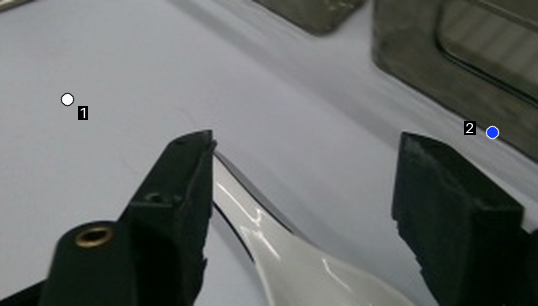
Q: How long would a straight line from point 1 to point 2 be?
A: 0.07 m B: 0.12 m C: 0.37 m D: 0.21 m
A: D
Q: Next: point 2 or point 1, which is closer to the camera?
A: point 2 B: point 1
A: A
